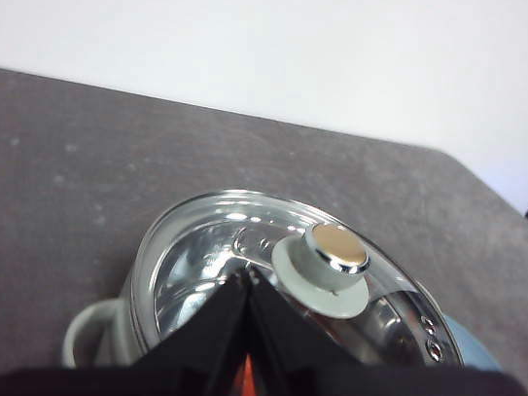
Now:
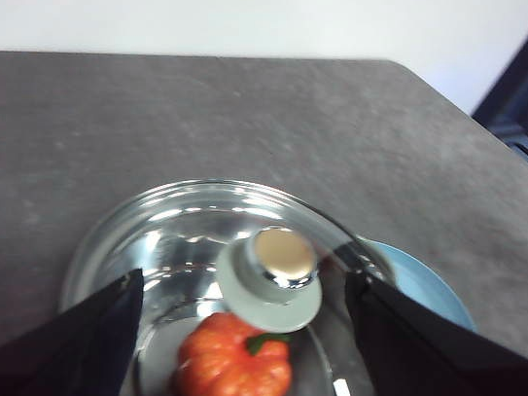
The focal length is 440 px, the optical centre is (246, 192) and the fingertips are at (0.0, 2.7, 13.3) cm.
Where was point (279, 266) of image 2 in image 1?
[334, 252]
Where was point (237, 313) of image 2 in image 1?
[292, 294]
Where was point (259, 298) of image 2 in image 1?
[312, 283]
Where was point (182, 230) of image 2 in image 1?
[240, 237]
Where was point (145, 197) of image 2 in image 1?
[214, 197]
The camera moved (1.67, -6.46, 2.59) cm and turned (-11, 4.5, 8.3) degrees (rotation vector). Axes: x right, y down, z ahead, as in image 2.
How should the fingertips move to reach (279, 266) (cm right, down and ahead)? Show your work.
Match in image 1: (334, 252)
Lens distortion: small
Without the rotation = (334, 252) rotated by (11, -4.5, -8.3) degrees = (300, 157)
Shift in y = 157 − 266 = -109 px
Pixels from centre = 157 − 192 = -35 px
Depth = (focal length × move down − pixels from centre × move ahead) ÷ shift = (440 × (-6.46) − (-35) × 2.59) ÷ (-109) = (-2842.4 − (-90.65)) ÷ (-109) = -2751.75 ÷ (-109) = 25.2 cm
Right of the camera = (x − centre x) × depth ÷ focal length = (279 − 246) × 25.2 ÷ 440 = 1.9 cm
Down from the camera = (y − centre y) × depth ÷ focal length = (266 − 192) × 25.2 ÷ 440 = 4.2 cm
From the fingertips = (right, down, depth) − fingertips = (1.9, 4.2, 25.2) − (0.0, 2.7, 13.3) = (1.9, 1.5, 11.9) cm
Would the fingertips close on that exact spot? no
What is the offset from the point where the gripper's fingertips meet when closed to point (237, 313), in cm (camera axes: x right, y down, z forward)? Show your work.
Match in image 1: (292, 294)
Lens distortion: small
Without the rotation = (292, 294) rotated by (11, -4.5, -8.3) degrees = (264, 203)
Shift in y = 203 − 313 = -110 px
Pixels from centre = 203 − 192 = 11 px
Depth = (focal length × move down − pixels from centre × move ahead) ÷ shift = (440 × (-6.46) − 11 × 2.59) ÷ (-110) = (-2842.4 − 28.49) ÷ (-110) = -2870.89 ÷ (-110) = 26.1 cm
Right of the camera = (x − centre x) × depth ÷ focal length = (237 − 246) × 26.1 ÷ 440 = -0.5 cm
Down from the camera = (y − centre y) × depth ÷ focal length = (313 − 192) × 26.1 ÷ 440 = 7.2 cm
From the fingertips = (right, down, depth) − fingertips = (-0.5, 7.2, 26.1) − (0.0, 2.7, 13.3) = (-0.5, 4.5, 12.8) cm
Would the fingertips close on that exact spot? no
